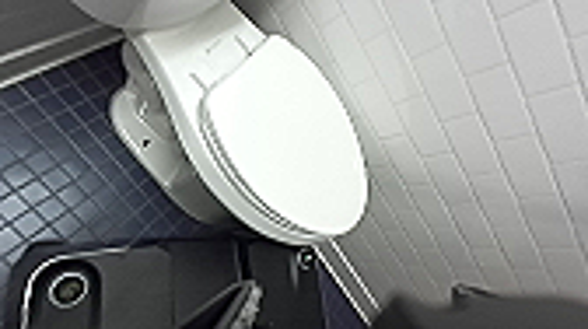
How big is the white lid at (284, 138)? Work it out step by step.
Physical size: about 39.9 cm
Endpoints: (239, 71), (344, 228)
Apparent size = sqrt((344 - 239)^2 + (228 - 71)^2) = 189 px
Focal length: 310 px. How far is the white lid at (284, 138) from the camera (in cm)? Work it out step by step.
Depth = focal length * physical size / apparent size = 310 * 39.9 / 189 = 65.4 cm
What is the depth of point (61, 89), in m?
0.810
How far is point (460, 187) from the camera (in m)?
0.761
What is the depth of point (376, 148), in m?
0.834
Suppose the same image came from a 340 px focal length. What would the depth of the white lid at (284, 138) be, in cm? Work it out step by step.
Depth = focal length * physical size / apparent size = 340 * 39.9 / 189 = 71.8 cm
